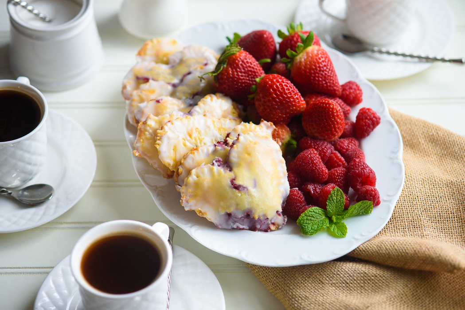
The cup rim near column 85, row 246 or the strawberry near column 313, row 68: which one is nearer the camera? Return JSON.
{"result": "cup rim"}

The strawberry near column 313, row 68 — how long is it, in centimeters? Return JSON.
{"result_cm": 5.6}

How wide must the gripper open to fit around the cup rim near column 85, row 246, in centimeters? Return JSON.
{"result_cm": 6.7}

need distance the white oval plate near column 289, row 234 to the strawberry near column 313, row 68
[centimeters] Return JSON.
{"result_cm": 15.1}

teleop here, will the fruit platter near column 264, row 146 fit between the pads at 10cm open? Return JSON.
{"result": false}

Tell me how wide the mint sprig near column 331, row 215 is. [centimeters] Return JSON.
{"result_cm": 3.4}

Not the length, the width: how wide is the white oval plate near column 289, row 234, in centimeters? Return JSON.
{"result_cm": 20.9}

